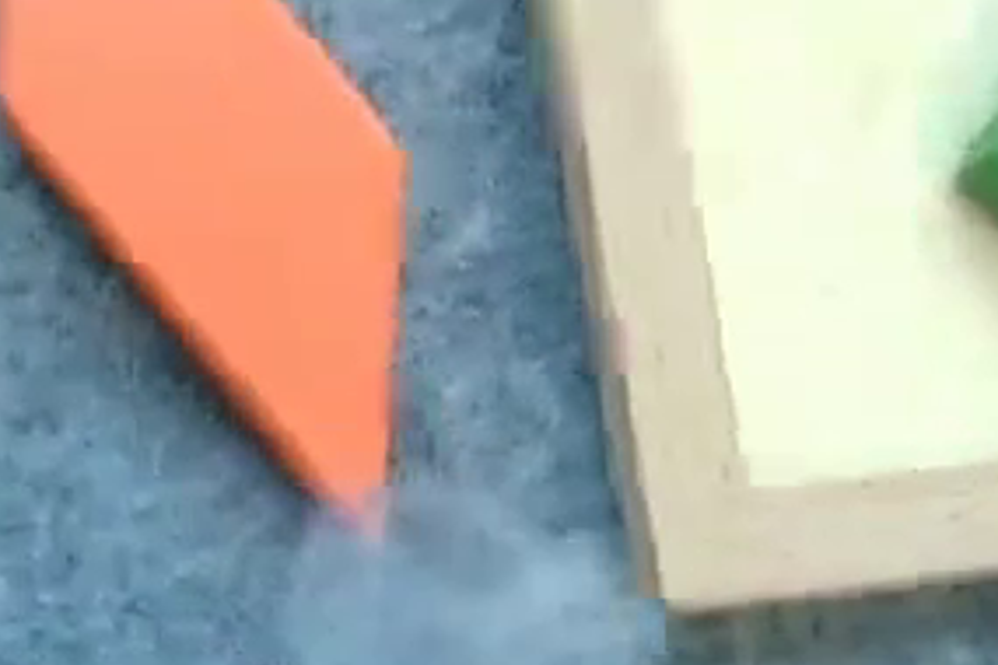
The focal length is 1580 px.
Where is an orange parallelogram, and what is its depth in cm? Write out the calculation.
Position in the image: (204, 134)
Edges: (82, 212), (303, 30)
Apparent size = √((303 - 82)² + (212 - 30)²) = 286 px
Actual size ≈ 2.4 cm
Distance = focal length · actual size / apparent size = 1580 · 2.4 / 286 = 13.3 cm
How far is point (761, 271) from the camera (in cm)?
14.0
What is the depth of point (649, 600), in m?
0.138
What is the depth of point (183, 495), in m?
0.137
